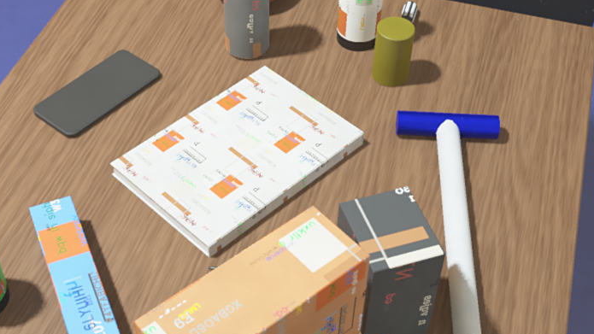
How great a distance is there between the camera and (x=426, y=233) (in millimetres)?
754

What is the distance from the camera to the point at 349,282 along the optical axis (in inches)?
25.89

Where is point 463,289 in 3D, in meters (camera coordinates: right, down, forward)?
(0.153, 0.112, 0.842)

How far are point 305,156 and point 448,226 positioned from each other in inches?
6.64

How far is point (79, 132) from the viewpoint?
99.9 centimetres

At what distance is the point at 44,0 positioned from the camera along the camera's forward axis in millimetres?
2635

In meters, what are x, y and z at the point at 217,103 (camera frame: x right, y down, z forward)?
(-0.089, -0.070, 1.016)

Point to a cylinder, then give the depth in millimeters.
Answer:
(392, 51), 1030 millimeters

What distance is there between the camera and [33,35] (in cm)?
252.5

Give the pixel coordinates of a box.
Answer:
(77, 285)

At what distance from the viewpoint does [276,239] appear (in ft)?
2.175

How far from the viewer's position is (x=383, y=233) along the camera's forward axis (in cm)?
75.3

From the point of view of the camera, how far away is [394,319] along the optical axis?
0.790 m

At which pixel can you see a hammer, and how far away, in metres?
[456,227], 0.892 metres

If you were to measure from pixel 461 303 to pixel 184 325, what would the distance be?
31.6 centimetres
